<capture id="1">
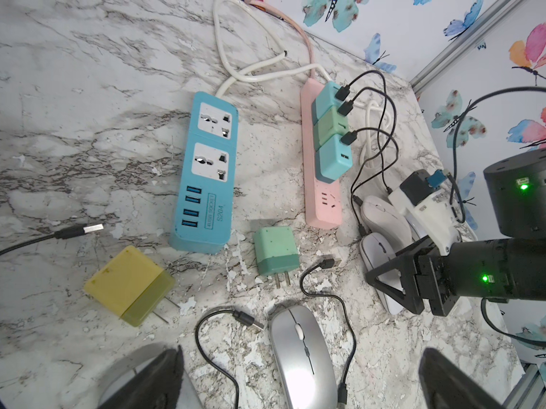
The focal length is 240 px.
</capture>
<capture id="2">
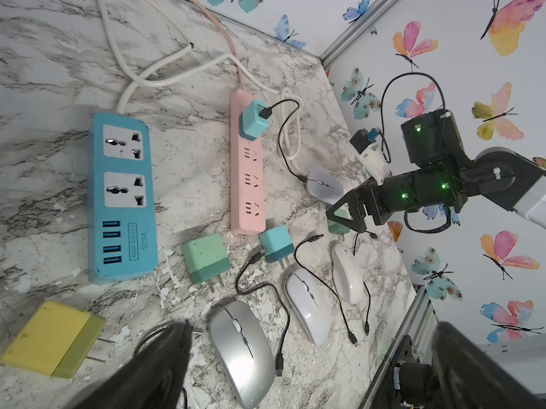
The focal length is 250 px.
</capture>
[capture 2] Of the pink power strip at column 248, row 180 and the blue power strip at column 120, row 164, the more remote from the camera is the pink power strip.
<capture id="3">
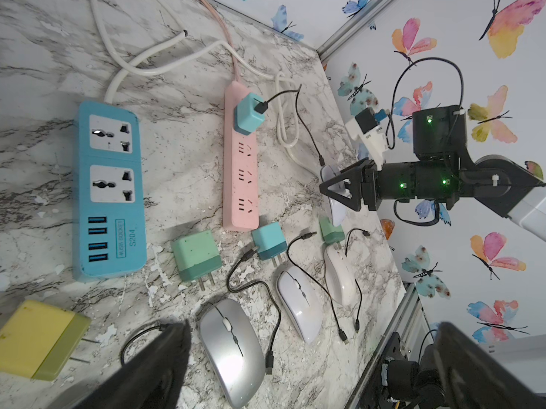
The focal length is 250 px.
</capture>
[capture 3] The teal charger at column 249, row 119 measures 6 centimetres across.
